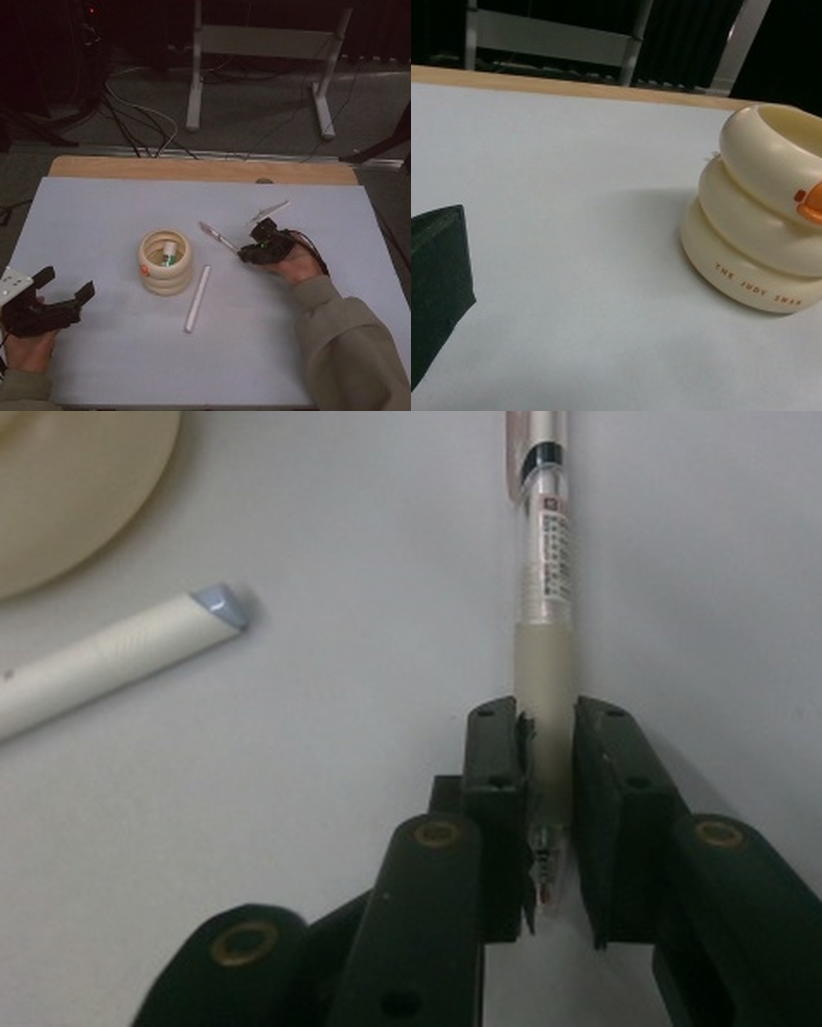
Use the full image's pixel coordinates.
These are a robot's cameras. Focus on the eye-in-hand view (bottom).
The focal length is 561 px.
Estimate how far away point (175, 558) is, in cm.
13.5
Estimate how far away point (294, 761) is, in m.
0.117
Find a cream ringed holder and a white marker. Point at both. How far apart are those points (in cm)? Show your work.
Cream ringed holder: at (37, 489), depth ~ 11.3 cm
White marker: at (76, 674), depth ~ 11.7 cm
Difference in the image plane ~ 3.8 cm
Depth difference = 11.7 - 11.3 = 0.4 cm
Total distance = sqrt(difference in the image plane**2 + depth difference**2) = sqrt(3.8**2 + 0.4**2) = 3.8 cm
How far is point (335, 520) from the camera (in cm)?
13.4
